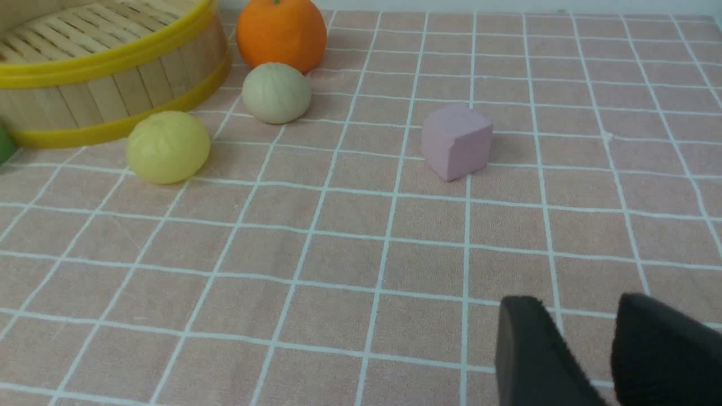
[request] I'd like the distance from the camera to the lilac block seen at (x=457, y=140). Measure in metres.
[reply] 0.326m or so.
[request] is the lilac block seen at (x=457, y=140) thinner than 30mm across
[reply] no
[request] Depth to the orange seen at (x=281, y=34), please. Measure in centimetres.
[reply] 42.3cm or so.
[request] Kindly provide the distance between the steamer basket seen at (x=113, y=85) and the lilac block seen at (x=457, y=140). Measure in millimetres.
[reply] Around 253mm, point to point.
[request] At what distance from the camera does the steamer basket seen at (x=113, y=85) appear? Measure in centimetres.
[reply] I'd estimate 37.5cm.
